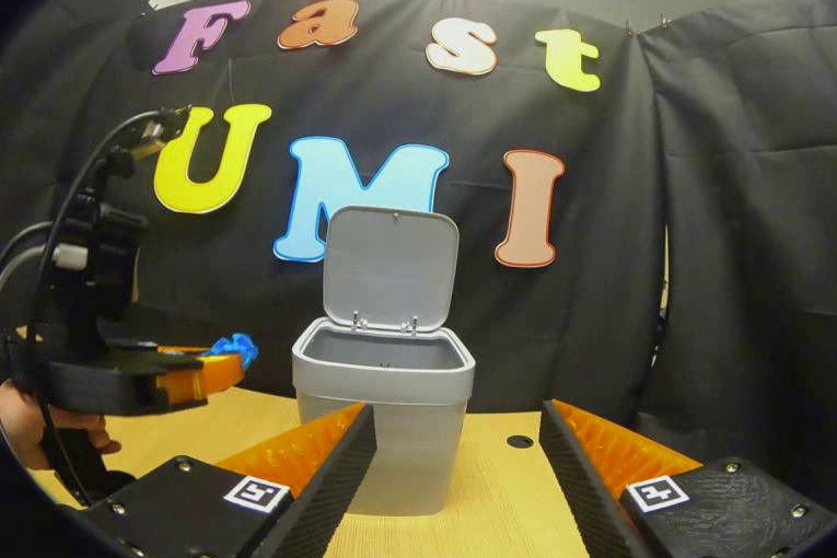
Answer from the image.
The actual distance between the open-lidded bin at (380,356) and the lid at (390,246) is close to eight inches.
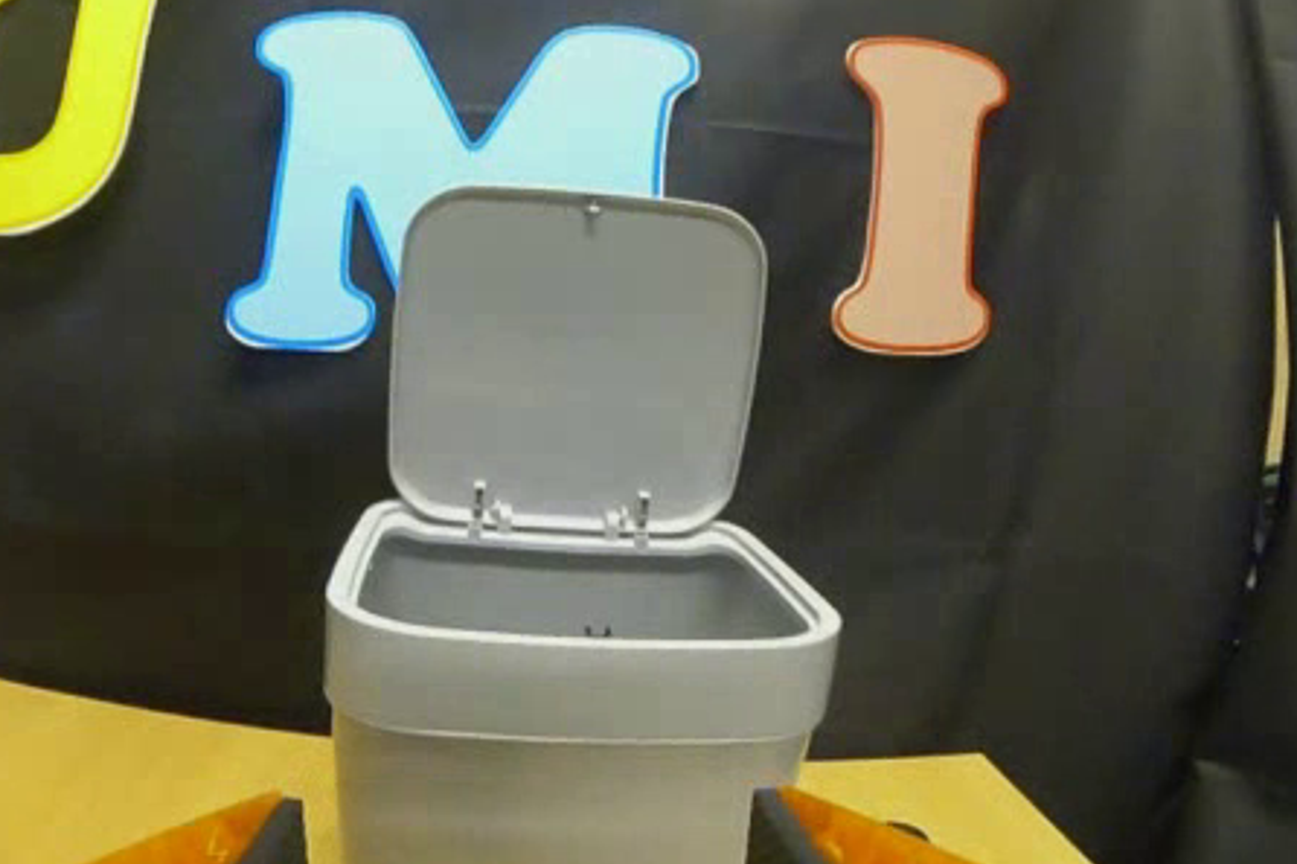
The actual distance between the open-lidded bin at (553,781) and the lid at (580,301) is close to ten inches.
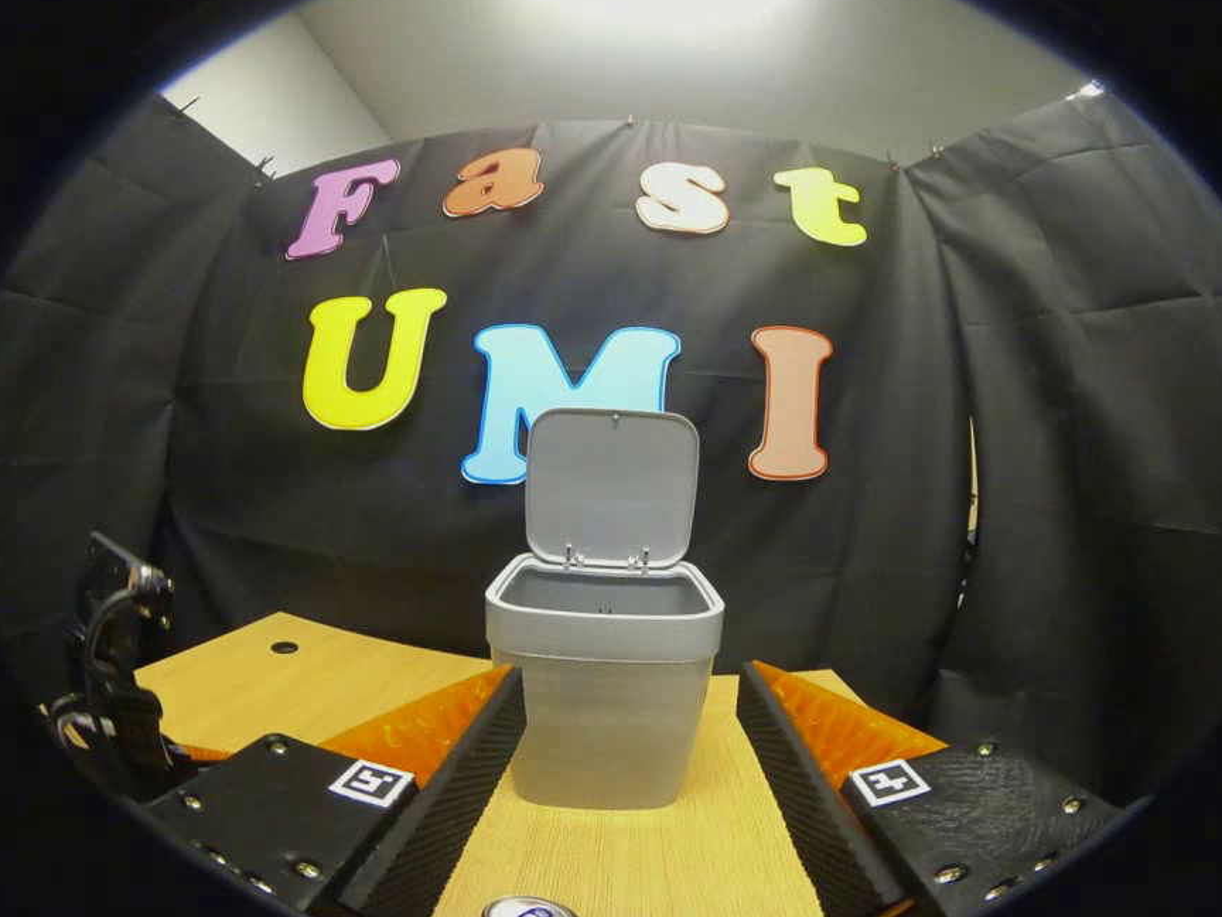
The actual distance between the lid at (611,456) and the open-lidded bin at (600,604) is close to eight inches.
